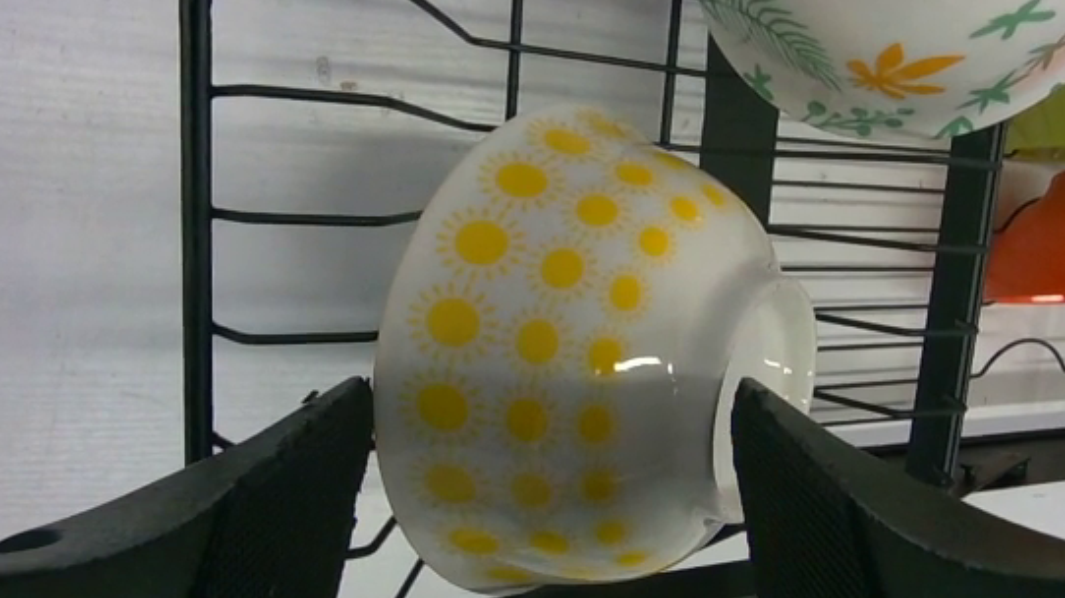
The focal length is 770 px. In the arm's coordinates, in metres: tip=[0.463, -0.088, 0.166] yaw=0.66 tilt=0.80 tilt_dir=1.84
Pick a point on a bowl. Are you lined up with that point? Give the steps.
Bowl: at (588, 294)
Going straight down, the gripper lands at: (544, 427)
Error right in the picture: about 0.007 m
Error up in the picture: about 0.026 m
Picture right, in the arm's axes = (cos(yaw), sin(yaw)) = (cos(0.66), sin(0.66)) = (0.790, 0.613)
Picture up, in the arm's axes = (-sin(yaw), cos(yaw)) = (-0.613, 0.790)
Move = error right * picture right + error up * picture up = 0.007 * (0.790, 0.613) + 0.026 * (-0.613, 0.790) = (-0.010, 0.025) m
New position = tip + move = (0.463, -0.088) + (-0.010, 0.025) = (0.453, -0.063) m
Length of the move = sqrt((-0.010)^2 + 0.025^2) = 0.027 m
Lined up (within 0.02 m)? 0.027 >= 0.02, so no
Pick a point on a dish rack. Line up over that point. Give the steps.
Dish rack: at (794, 166)
Going straight down, the gripper lands at: (544, 427)
Error right in the picture: about 0.166 m
Error up in the picture: about 0.062 m
Picture right, in the arm's axes = (cos(yaw), sin(yaw)) = (cos(0.66), sin(0.66)) = (0.790, 0.613)
Picture up, in the arm's axes = (-sin(yaw), cos(yaw)) = (-0.613, 0.790)
Move = error right * picture right + error up * picture up = 0.166 * (0.790, 0.613) + 0.062 * (-0.613, 0.790) = (0.093, 0.151) m
New position = tip + move = (0.463, -0.088) + (0.093, 0.151) = (0.556, 0.063) m
Length of the move = sqrt(0.093^2 + 0.151^2) = 0.177 m
Lined up before the move (within 0.02 m)? 0.177 >= 0.02, so no
